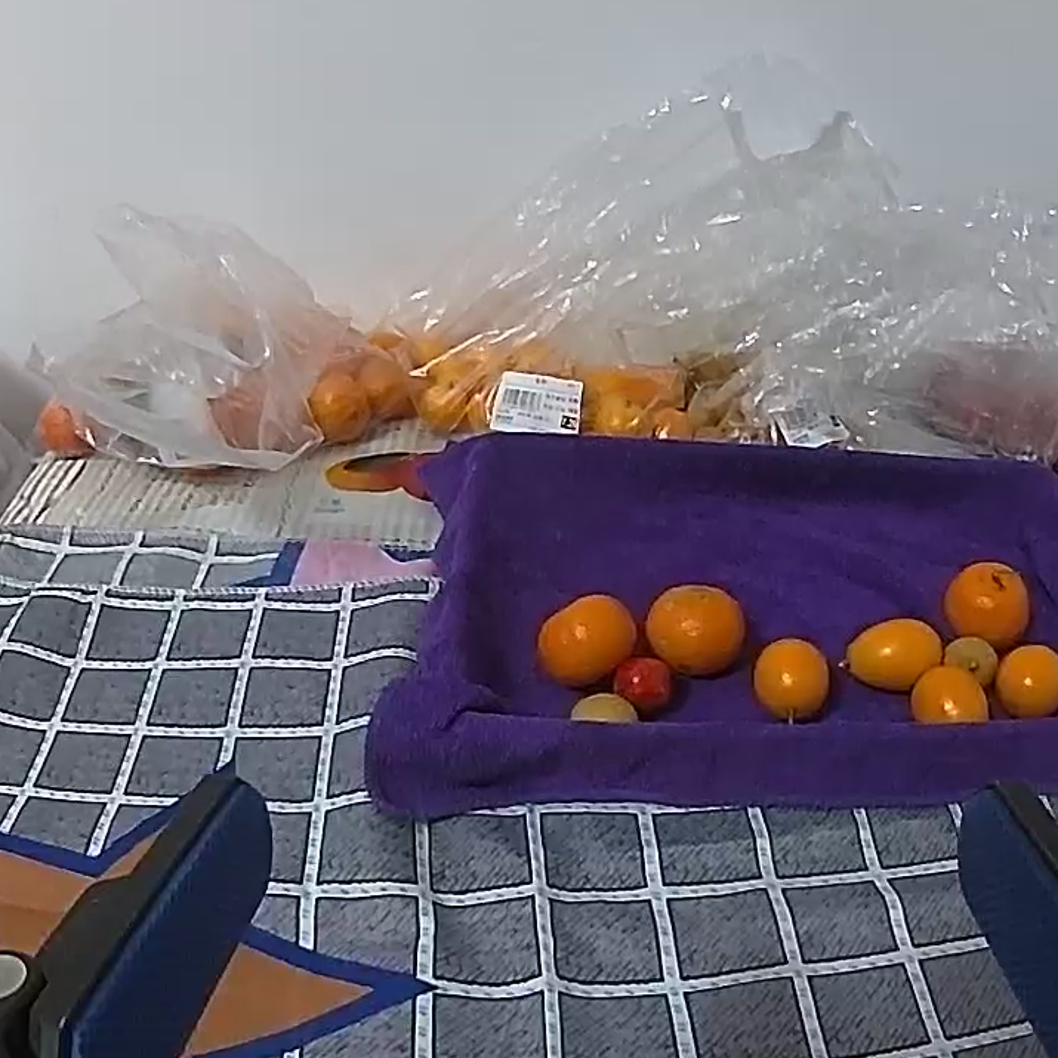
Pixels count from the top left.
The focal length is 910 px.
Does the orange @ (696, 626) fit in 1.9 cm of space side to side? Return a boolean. False
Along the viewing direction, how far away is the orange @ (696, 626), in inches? 14.8 in
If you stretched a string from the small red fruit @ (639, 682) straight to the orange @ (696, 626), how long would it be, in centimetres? 3.6 cm
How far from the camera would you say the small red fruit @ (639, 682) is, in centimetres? 35.7 cm
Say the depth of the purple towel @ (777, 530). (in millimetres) 480 mm
